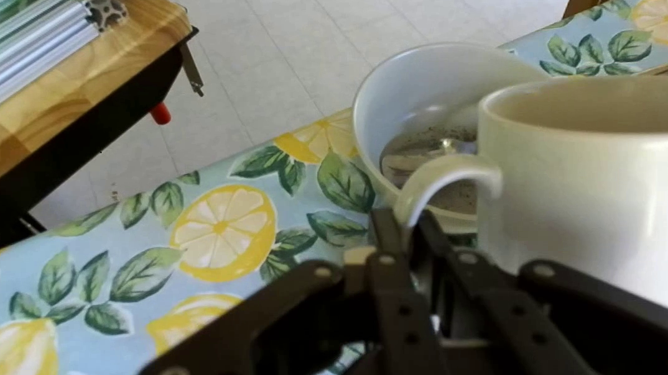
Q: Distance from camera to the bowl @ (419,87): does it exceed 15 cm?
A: yep
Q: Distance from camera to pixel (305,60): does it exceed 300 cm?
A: nope
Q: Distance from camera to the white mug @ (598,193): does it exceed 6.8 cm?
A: yep
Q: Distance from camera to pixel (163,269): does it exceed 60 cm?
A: nope
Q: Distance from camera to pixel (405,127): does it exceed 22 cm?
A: yep
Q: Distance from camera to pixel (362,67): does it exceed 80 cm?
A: yep
